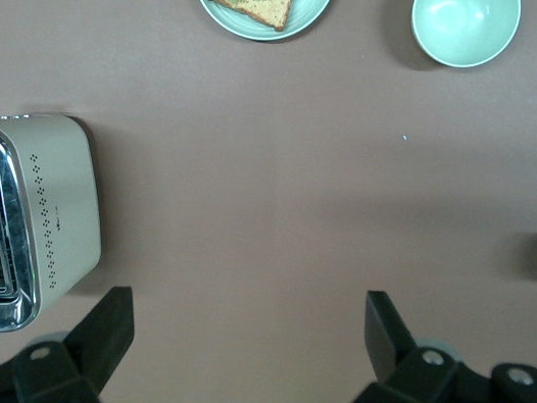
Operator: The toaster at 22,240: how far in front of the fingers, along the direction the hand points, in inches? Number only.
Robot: 11.0
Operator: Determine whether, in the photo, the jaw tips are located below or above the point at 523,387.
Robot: above
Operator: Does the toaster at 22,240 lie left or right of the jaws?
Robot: left
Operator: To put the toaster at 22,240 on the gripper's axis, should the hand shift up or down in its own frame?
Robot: down
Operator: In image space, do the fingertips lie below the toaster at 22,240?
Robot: yes
